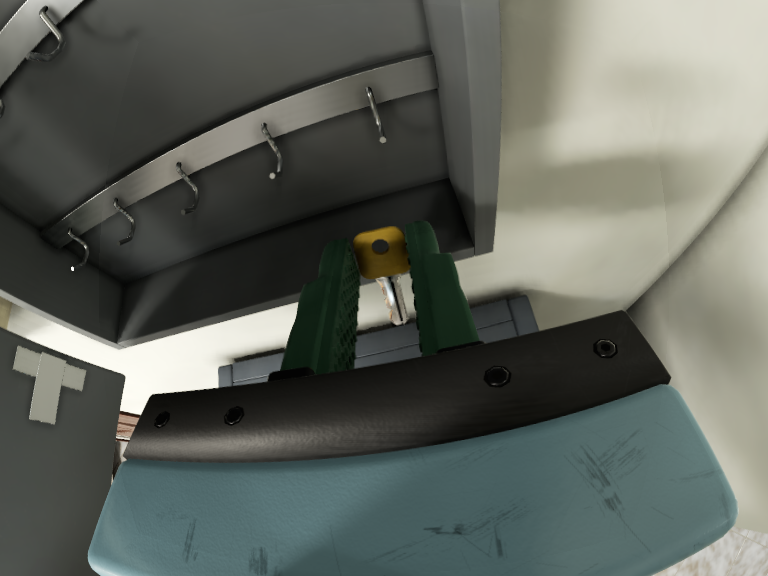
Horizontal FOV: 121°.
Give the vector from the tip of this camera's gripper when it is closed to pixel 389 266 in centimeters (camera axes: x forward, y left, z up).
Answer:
(0.2, -0.3, -0.7)

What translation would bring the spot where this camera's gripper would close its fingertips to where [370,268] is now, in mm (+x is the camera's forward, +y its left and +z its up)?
(2, 5, -7)

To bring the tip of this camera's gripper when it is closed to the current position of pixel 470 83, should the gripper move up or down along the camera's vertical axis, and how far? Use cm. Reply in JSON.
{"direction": "up", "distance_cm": 5.0}

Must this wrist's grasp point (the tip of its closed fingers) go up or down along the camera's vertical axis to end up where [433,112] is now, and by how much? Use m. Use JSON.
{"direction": "up", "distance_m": 0.076}

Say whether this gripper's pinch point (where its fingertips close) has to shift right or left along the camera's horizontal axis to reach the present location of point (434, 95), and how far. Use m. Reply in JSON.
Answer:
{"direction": "right", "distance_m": 0.026}

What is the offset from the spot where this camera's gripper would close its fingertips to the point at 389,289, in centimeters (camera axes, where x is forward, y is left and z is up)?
(0.9, -0.3, -1.6)

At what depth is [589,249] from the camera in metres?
0.392

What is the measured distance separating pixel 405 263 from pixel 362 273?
0.062 feet

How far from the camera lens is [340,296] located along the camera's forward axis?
11.6 cm

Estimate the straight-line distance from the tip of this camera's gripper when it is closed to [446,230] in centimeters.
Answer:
7.0

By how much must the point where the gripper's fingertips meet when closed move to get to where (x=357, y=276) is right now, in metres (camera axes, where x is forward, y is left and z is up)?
(-0.004, 0.010, -0.011)

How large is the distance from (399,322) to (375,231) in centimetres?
4.9

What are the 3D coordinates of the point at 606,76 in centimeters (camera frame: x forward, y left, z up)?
(17.2, -14.1, 13.4)

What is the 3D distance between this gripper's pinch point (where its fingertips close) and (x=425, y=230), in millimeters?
25

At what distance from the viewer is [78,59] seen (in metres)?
0.095

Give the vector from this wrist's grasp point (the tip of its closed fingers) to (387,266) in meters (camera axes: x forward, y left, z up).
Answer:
(0.002, -0.003, -0.007)

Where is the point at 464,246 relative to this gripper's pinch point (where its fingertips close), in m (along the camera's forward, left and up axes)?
(0.049, -0.047, 0.008)

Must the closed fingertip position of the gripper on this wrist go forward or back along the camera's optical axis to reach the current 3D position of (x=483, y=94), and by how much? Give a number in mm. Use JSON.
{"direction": "back", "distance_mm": 45}

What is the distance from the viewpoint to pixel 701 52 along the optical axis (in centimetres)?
14.3

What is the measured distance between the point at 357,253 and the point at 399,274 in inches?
0.81
